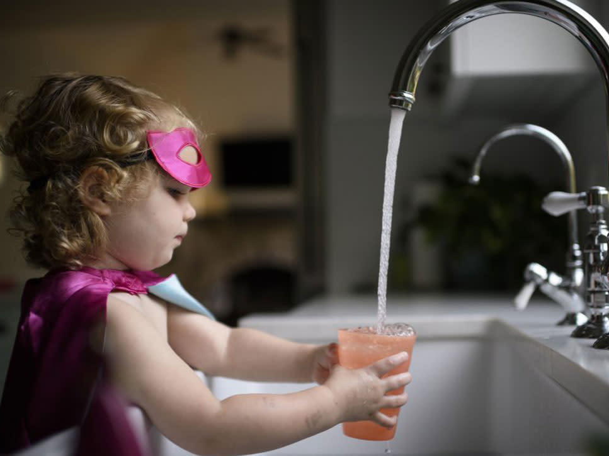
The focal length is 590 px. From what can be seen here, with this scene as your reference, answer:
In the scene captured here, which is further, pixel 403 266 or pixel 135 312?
pixel 403 266

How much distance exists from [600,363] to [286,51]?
6.21 m

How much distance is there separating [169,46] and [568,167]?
20.3 ft

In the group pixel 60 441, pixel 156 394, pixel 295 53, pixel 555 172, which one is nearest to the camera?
pixel 60 441

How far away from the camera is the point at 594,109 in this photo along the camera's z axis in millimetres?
1574

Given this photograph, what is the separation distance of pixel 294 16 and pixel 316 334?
2091mm

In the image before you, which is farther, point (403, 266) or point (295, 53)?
point (295, 53)

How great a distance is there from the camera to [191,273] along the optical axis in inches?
287

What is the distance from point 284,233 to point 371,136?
515cm

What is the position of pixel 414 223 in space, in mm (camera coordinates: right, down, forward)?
(387, -16, 2062)

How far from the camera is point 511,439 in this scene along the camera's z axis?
950 millimetres

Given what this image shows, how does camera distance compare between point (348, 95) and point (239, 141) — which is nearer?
point (348, 95)

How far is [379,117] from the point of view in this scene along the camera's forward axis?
2.47 metres

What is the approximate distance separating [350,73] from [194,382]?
198cm

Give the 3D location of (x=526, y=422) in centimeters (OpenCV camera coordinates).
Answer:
(32, 28, 84)

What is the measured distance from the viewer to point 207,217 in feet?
24.3

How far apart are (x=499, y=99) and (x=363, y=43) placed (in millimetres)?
759

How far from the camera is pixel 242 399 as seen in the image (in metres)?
0.66

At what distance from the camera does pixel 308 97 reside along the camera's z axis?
2791mm

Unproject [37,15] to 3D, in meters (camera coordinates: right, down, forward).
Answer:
(-2.14, -1.71, 4.83)

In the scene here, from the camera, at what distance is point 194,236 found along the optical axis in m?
7.42

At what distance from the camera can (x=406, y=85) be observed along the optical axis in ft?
2.32

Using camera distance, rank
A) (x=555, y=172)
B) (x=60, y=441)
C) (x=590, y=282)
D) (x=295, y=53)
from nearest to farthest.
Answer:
(x=60, y=441) → (x=590, y=282) → (x=555, y=172) → (x=295, y=53)
